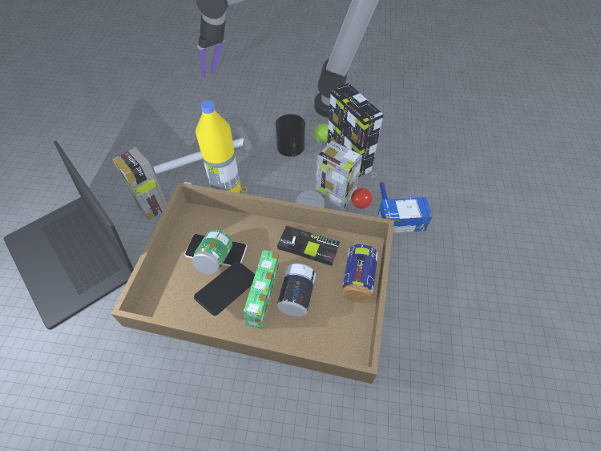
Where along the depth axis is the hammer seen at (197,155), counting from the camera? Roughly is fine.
around 127 cm
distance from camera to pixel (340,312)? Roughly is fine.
around 100 cm
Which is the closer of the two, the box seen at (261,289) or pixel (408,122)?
the box seen at (261,289)
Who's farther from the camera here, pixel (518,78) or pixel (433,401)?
pixel (518,78)
